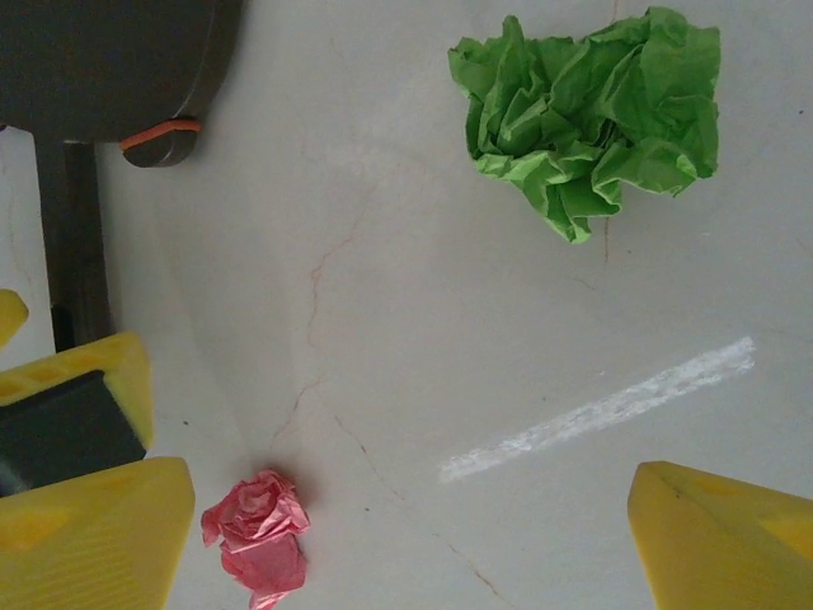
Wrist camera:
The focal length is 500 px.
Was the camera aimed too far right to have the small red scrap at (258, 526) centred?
yes

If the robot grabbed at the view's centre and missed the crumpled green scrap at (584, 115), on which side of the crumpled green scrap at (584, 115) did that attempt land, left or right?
left

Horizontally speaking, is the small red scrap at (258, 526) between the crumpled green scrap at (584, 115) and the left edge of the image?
yes

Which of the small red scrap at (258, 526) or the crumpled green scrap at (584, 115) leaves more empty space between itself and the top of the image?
the small red scrap

